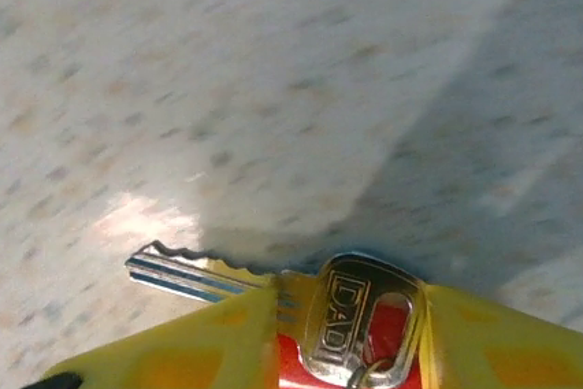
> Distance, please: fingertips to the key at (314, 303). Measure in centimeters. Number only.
0.7
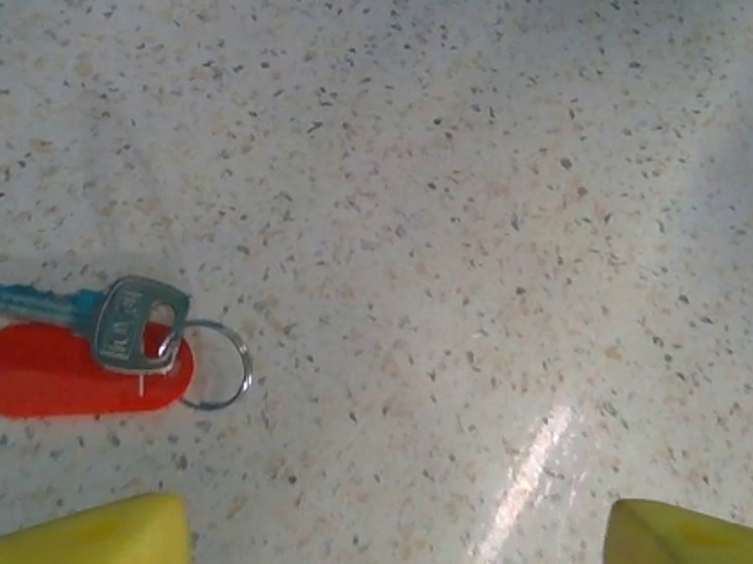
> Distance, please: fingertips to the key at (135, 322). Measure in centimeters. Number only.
10.0
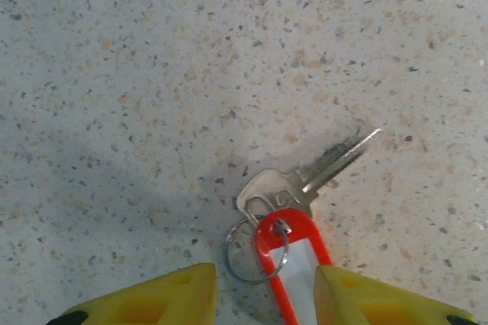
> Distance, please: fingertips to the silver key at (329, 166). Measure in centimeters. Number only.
4.2
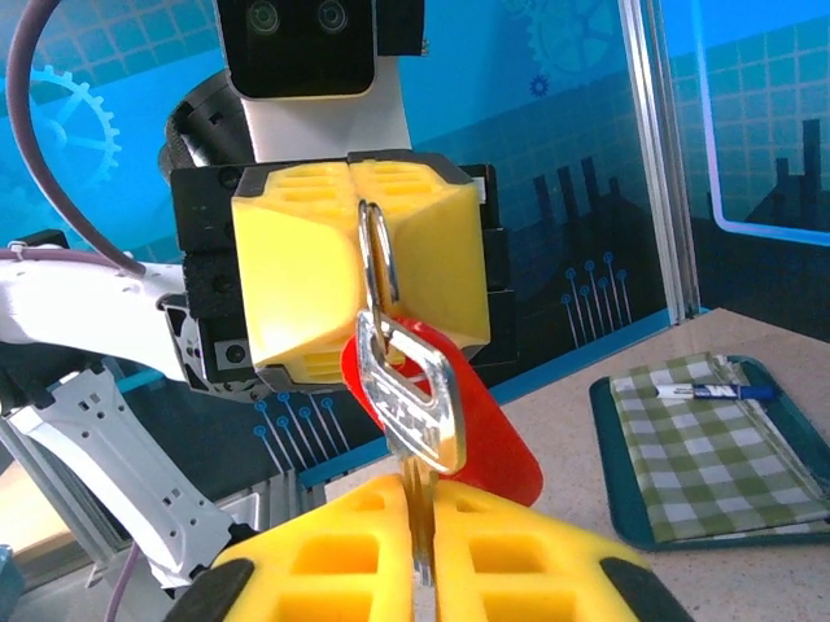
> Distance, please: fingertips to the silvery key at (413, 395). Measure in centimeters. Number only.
3.1
